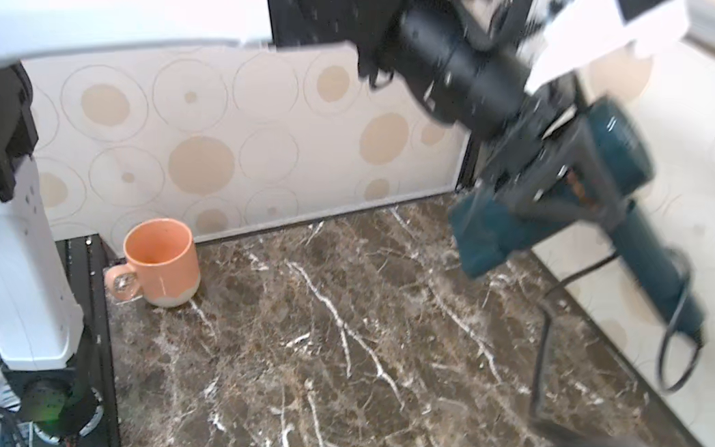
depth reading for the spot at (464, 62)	30.9 cm
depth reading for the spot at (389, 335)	68.4 cm
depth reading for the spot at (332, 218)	88.7 cm
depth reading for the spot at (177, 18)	25.9 cm
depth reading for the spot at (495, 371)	65.6 cm
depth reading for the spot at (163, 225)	67.7 cm
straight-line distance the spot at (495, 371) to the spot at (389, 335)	16.6 cm
